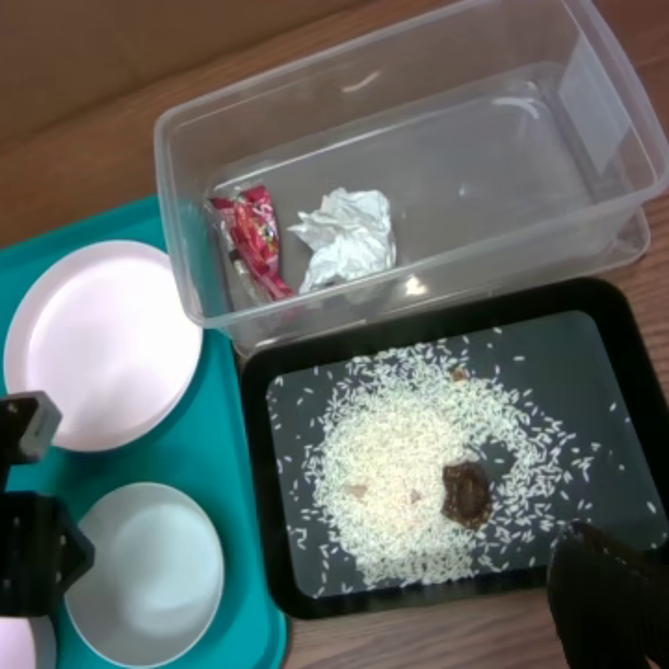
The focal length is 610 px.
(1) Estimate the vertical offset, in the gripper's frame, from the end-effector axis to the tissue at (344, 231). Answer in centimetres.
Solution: down 4.7
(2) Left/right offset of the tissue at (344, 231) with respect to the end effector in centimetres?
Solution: right 6.1
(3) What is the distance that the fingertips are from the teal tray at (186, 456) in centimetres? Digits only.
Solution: 39.5
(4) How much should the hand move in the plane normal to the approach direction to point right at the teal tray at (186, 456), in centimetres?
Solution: left 5.9, then down 21.9
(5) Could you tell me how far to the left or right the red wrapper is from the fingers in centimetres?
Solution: left 1.0
